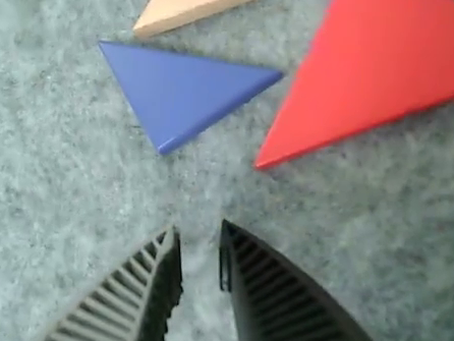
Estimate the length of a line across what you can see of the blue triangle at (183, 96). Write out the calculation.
Physical size ≈ 3.3 cm
Endpoints: (175, 149), (191, 55)
Size in the image = √((191 - 175)² + (149 - 55)²) = 95 px
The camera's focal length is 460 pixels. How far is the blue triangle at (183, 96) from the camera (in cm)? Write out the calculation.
Distance = focal length × physical size / size in the image = 460 × 3.3 / 95 = 16.0 cm
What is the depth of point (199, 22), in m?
0.169
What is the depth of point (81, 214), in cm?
17.0
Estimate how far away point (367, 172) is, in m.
0.145
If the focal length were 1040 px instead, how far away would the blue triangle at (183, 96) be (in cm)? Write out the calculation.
Distance = focal length × physical size / size in the image = 1040 × 3.3 / 95 = 36.1 cm
